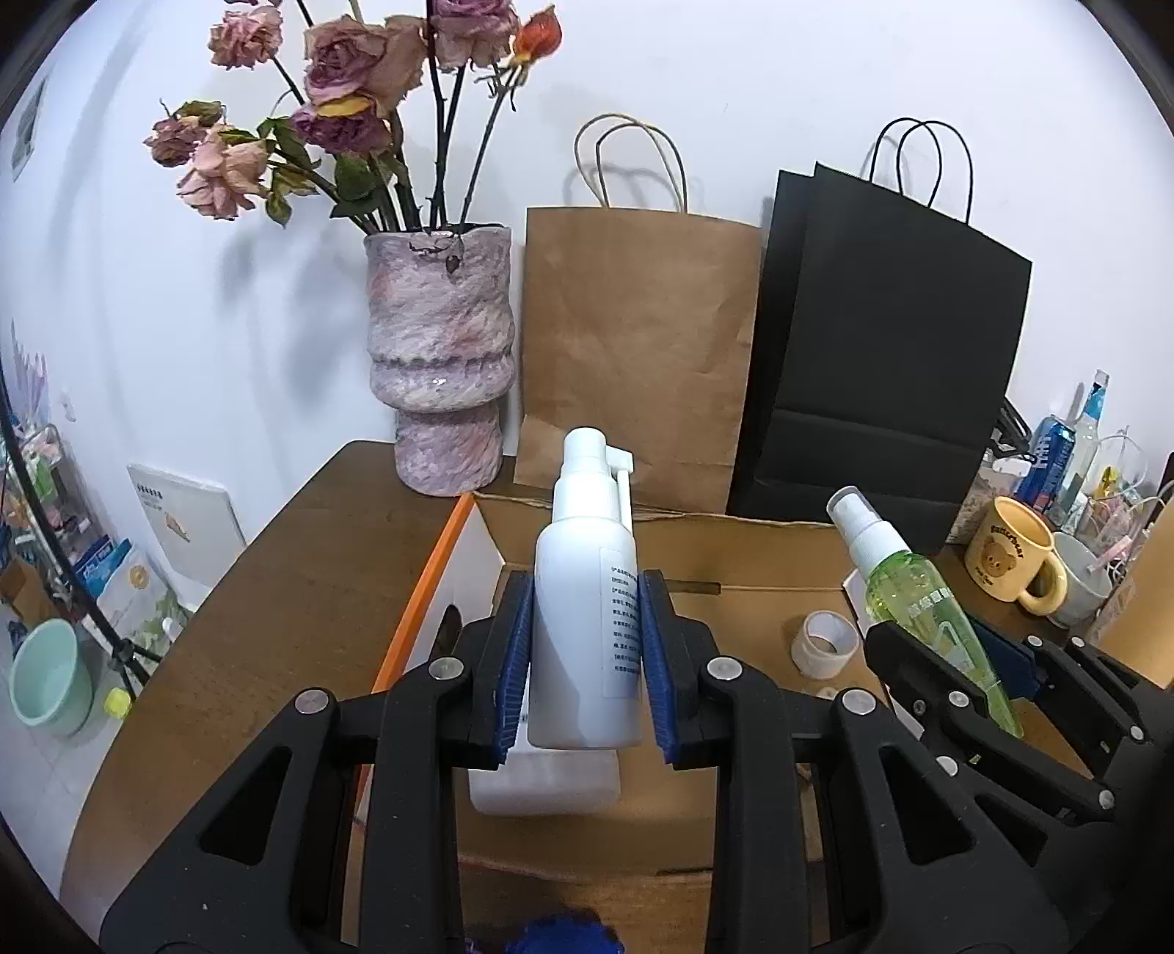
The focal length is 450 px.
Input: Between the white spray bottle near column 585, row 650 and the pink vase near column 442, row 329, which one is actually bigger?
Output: pink vase
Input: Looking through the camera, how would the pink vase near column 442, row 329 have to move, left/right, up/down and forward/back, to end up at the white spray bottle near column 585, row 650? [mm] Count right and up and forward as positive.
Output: 105, -142, -219
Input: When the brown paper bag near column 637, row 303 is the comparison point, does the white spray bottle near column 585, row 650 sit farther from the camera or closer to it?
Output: closer
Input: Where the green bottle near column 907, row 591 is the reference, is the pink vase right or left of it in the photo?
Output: left
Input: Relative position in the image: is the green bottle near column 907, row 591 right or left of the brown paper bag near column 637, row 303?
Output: right
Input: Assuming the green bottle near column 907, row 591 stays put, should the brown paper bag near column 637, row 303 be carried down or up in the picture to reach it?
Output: down
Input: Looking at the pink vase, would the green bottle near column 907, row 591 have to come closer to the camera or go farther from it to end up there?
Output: farther
